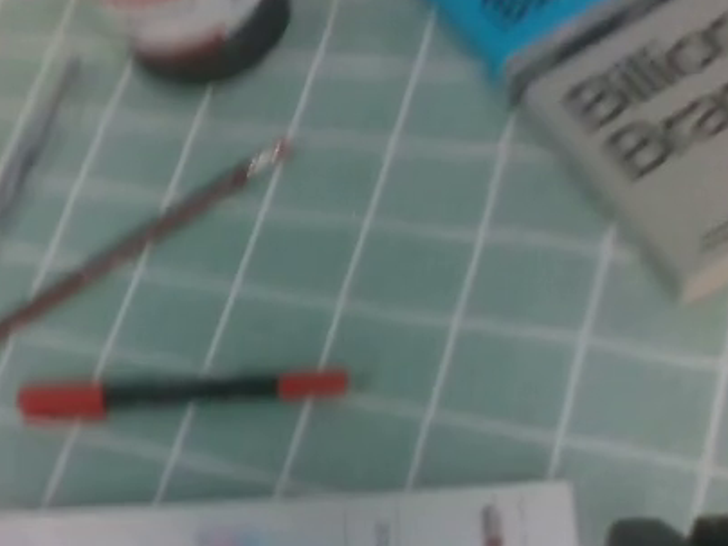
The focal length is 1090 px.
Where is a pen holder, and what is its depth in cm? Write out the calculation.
Location: (206, 13)
Endpoints: (116, 21), (289, 21)
Size in pixels = 289 - 116 = 173 px
Actual size ≈ 8.5 cm
Depth = focal length * actual size / size in pixels = 1090 * 8.5 / 173 = 53.6 cm
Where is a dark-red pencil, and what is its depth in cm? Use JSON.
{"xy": [109, 256], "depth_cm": 50.5}
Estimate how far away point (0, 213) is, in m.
0.540
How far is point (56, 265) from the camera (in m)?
0.514
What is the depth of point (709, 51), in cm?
42.9
